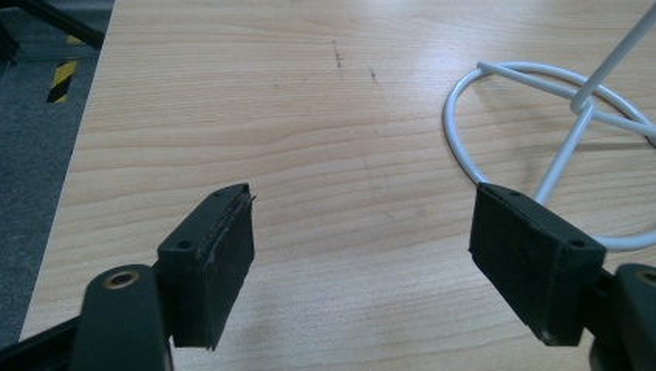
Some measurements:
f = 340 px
### How far back from the spot at pixel (597, 240) is the spot at pixel (78, 98) along the optical axis?
a. 1441 mm
b. 802 mm
c. 446 mm
d. 248 mm
b

### How far from the camera would you say the spot at pixel (460, 133) is?
a. 199 mm
b. 47 mm
c. 97 mm
d. 407 mm
a

### What is the depth value of the spot at pixel (308, 266)?
a. 148 mm
b. 65 mm
c. 98 mm
a

### the depth at the spot at pixel (19, 73)?
a. 1004 mm
b. 1568 mm
c. 643 mm
a

### How far back from the lens is the spot at pixel (201, 257)?
a. 145 mm
b. 318 mm
c. 67 mm
d. 30 mm
c

### The spot at pixel (274, 325) is how far from the camera?
a. 134 mm
b. 215 mm
c. 555 mm
d. 346 mm
a

